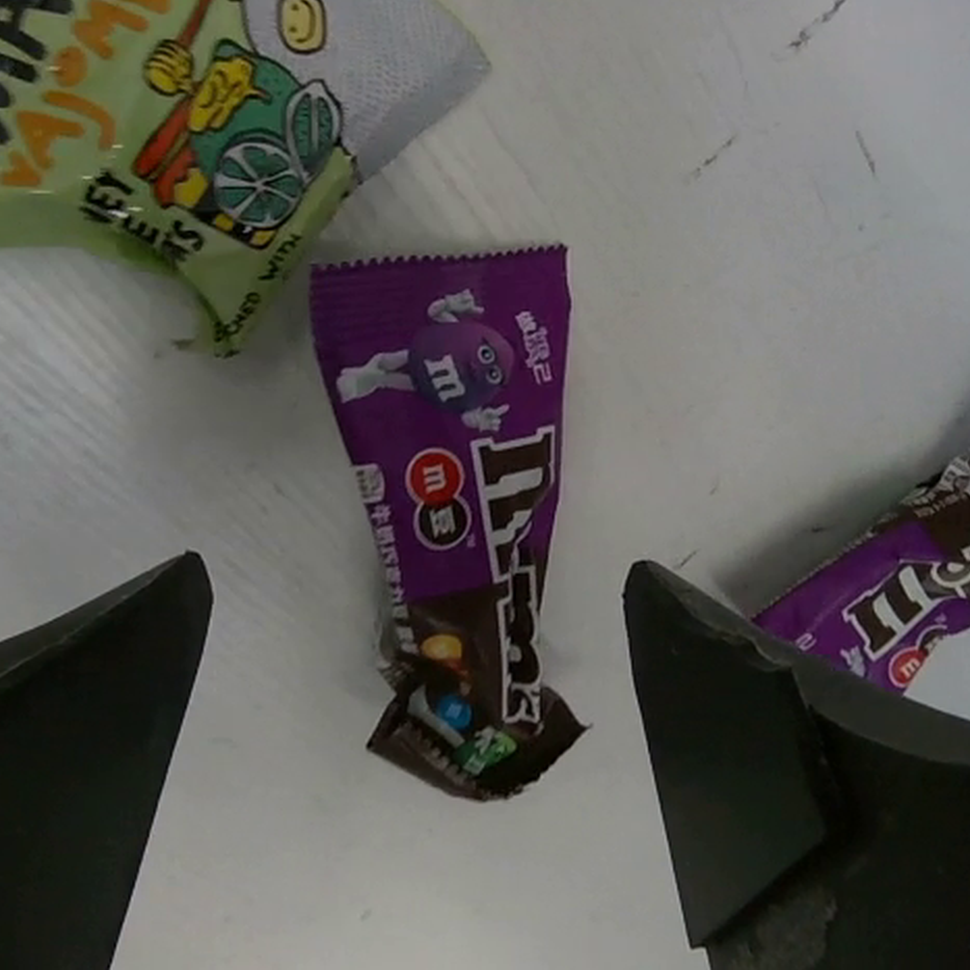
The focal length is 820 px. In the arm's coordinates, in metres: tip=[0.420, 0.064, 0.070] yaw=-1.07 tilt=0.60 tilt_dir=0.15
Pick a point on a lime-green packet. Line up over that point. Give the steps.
Lime-green packet: at (183, 123)
Going straight down, the gripper lands at: (399, 539)
Offset right in the image ≈ -0.036 m
Offset up in the image ≈ 0.078 m
Image right, in the arm's axes = (cos(yaw), sin(yaw)) = (cos(-1.07), sin(-1.07)) = (0.480, -0.877)
Image up, in the arm's axes = (-sin(yaw), cos(yaw)) = (0.877, 0.480)
Move = offset right × image right + offset up × image up = -0.036 × (0.480, -0.877) + 0.078 × (0.877, 0.480) = (0.051, 0.069) m
Target = tip + move = (0.420, 0.064) + (0.051, 0.069) = (0.471, 0.133) m
Length of the move = √(0.051² + 0.069²) = 0.086 m
Lined up to begin with (within 0.02 m)? 0.086 ≥ 0.02, so no
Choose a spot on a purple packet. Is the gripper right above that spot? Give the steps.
Purple packet: at (441, 352)
Going straight down, the gripper lands at: (399, 539)
Offset right in the image ≈ 0.011 m
Offset up in the image ≈ 0.036 m
Image right, in the arm's axes = (cos(yaw), sin(yaw)) = (cos(-1.07), sin(-1.07)) = (0.480, -0.877)
Image up, in the arm's axes = (-sin(yaw), cos(yaw)) = (0.877, 0.480)
Move = offset right × image right + offset up × image up = 0.011 × (0.480, -0.877) + 0.036 × (0.877, 0.480) = (0.037, 0.008) m
Target = tip + move = (0.420, 0.064) + (0.037, 0.008) = (0.457, 0.072) m
Length of the move = √(0.037² + 0.008²) = 0.038 m
Lined up (within 0.02 m)? 0.038 ≥ 0.02, so no
